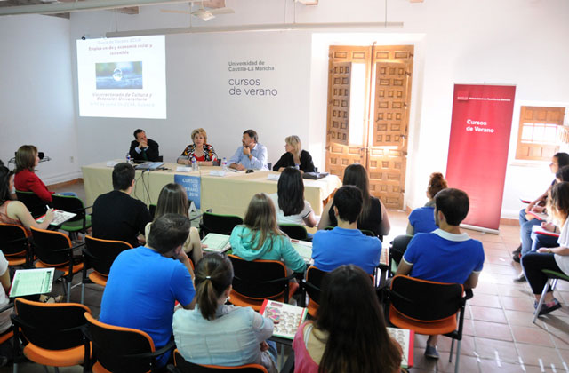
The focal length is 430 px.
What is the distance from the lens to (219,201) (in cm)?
542

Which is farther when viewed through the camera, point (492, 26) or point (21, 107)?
point (21, 107)

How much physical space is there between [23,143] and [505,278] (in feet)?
25.5

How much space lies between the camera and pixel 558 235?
147 inches

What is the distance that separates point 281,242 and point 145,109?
228 inches

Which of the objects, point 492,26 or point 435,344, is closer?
point 435,344

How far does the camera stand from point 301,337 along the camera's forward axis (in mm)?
1569

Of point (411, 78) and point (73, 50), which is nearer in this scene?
point (411, 78)

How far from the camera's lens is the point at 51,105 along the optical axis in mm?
7969

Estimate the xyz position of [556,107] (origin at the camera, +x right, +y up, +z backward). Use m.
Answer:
(3.82, 1.11, -6.02)

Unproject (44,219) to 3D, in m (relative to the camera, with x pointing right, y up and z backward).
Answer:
(-1.94, -0.27, -3.46)

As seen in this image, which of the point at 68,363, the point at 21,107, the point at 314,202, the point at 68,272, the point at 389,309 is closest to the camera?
the point at 68,363

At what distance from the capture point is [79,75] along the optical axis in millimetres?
8055

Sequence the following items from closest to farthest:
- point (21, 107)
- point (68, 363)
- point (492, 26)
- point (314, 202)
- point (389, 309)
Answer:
point (68, 363) → point (389, 309) → point (314, 202) → point (492, 26) → point (21, 107)

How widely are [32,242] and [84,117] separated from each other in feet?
18.9

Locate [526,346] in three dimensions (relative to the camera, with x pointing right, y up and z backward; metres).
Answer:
(1.80, -1.19, -3.17)

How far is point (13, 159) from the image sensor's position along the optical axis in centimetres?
714

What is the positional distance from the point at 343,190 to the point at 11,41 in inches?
278

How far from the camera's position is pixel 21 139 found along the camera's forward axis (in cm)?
750

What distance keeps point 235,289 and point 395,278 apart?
1.06 metres

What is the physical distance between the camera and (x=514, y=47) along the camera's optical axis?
5844 millimetres

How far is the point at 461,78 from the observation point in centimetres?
610

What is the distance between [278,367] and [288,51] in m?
5.38
